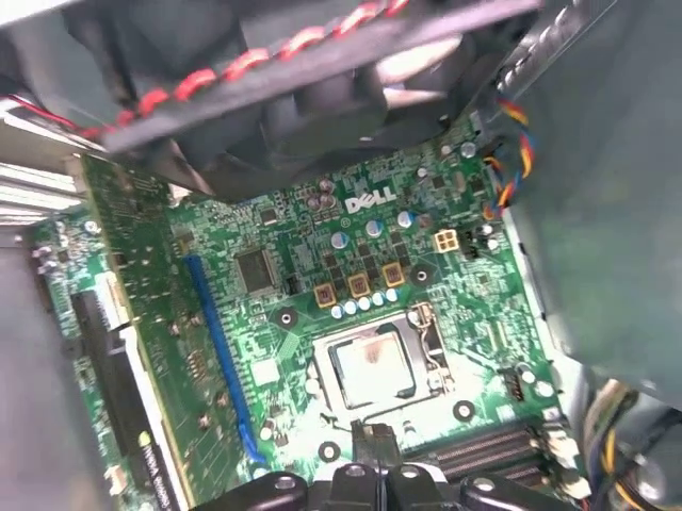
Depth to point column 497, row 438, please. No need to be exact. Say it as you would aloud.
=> twenty-two centimetres
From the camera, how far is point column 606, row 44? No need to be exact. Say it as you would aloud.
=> twelve centimetres
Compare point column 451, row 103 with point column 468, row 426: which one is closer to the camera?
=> point column 451, row 103
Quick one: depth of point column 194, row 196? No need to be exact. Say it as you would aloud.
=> twenty-two centimetres
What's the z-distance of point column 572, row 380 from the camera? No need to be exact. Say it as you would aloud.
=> twenty-three centimetres
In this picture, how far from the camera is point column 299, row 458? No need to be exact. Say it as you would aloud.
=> twenty-two centimetres
